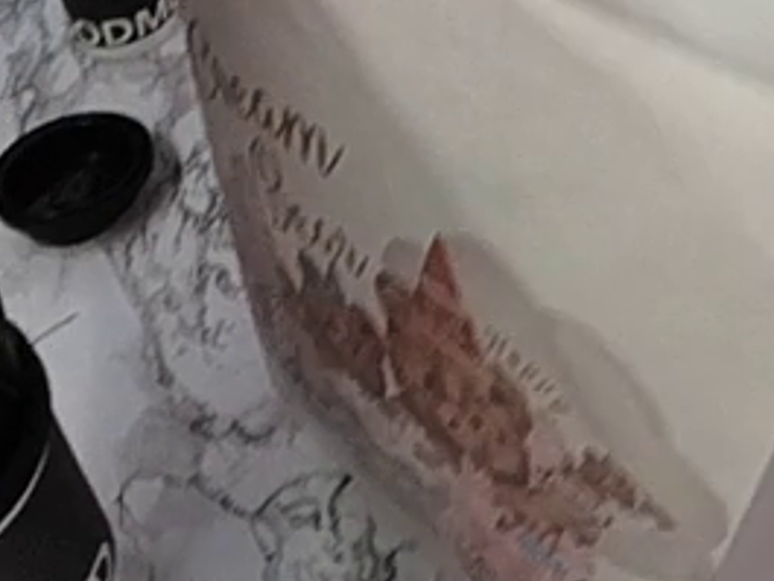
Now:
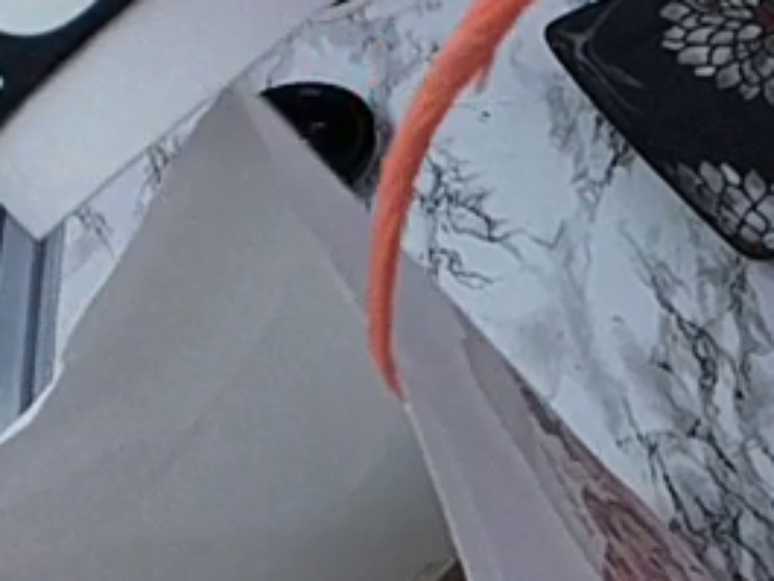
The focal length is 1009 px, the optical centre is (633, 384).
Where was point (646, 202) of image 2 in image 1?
hidden
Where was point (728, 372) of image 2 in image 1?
hidden
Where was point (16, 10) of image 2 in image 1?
moved
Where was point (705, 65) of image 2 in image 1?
hidden
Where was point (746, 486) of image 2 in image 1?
hidden
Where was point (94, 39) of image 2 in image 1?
moved
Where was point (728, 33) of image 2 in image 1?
hidden
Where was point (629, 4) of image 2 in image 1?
hidden
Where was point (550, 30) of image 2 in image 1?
hidden
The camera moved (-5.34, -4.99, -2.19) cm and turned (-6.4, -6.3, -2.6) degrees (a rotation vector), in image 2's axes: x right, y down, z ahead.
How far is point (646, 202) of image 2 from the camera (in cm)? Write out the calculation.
In image 1: hidden, so can't triangulate
Depth ~ 50.0 cm
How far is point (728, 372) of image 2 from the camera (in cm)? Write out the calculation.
In image 1: hidden, so can't triangulate
Depth ~ 45.7 cm
